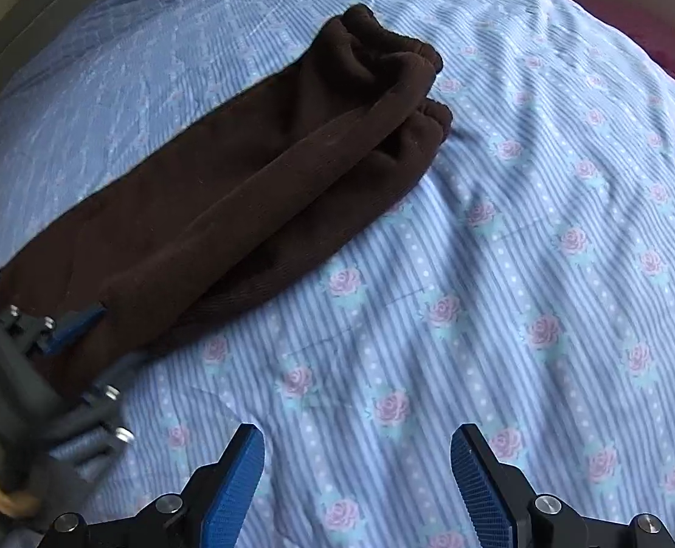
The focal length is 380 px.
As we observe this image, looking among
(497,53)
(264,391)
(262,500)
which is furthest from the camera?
(497,53)

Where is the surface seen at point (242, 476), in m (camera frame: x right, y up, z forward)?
(-0.027, -0.055, 0.091)

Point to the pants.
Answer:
(242, 185)

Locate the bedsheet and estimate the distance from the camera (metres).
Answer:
(534, 276), 0.206 metres

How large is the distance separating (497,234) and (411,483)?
6.20 inches

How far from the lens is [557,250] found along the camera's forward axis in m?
0.208

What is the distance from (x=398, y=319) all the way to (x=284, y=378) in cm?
7.6

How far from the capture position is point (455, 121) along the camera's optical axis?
272 mm

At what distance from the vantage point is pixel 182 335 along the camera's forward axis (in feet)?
0.781

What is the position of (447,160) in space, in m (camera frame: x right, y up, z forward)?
(0.078, 0.084, 0.256)

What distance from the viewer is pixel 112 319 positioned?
0.661 feet

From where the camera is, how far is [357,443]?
0.191 m

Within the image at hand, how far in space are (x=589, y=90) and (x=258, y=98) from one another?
11.69 inches

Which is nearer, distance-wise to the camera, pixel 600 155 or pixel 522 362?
pixel 522 362

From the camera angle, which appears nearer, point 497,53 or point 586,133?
point 586,133

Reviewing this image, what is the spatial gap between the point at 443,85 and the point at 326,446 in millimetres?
296

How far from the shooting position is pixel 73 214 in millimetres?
321

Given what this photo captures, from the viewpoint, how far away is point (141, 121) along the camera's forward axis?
0.388 m

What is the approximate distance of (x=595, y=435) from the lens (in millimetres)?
158
